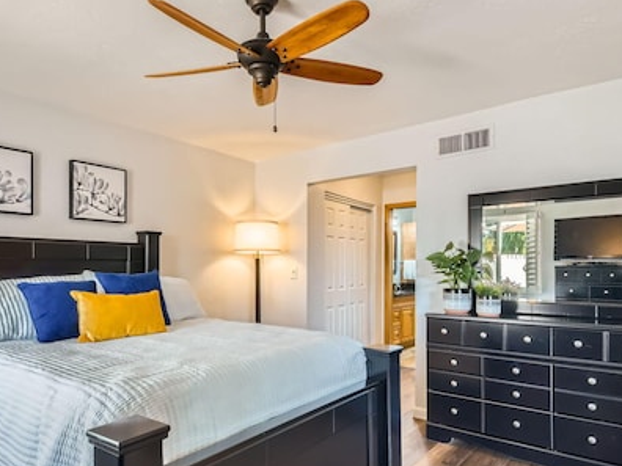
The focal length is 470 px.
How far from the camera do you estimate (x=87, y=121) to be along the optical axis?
354 centimetres

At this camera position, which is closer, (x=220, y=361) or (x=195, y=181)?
(x=220, y=361)

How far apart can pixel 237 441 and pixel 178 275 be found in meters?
2.75

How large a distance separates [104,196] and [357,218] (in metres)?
2.90

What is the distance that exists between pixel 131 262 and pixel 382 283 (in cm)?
323

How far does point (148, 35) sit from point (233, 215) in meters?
2.47

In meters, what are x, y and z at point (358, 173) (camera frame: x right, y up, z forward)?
(0.42, 0.52, 4.24)

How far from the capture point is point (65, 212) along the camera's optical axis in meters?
3.35

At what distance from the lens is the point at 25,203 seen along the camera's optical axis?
10.3 ft

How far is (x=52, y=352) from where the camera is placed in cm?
207

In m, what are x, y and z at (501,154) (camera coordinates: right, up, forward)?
(1.37, 0.56, 3.52)

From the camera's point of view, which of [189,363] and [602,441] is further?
[602,441]

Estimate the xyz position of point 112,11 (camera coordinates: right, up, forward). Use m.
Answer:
(-0.90, 1.00, 2.17)

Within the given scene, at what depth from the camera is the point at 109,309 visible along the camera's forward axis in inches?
101

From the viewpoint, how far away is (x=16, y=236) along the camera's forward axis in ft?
10.1

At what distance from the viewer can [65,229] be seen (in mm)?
3348

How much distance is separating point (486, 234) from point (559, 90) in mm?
1050

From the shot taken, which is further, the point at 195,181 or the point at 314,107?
the point at 195,181

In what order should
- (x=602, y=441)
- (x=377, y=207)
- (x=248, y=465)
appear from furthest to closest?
(x=377, y=207), (x=602, y=441), (x=248, y=465)

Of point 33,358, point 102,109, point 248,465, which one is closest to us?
point 248,465

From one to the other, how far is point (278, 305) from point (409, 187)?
7.05ft

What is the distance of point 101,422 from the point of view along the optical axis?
4.35 feet

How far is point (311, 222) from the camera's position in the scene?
4695 millimetres
